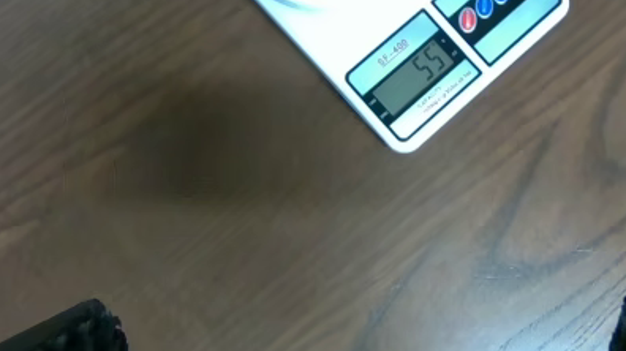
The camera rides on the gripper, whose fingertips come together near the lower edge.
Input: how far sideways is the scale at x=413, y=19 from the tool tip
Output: right 2.8 cm
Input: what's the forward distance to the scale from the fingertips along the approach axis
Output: 25.6 cm
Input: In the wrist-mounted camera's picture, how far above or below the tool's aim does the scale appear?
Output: up 0.8 cm
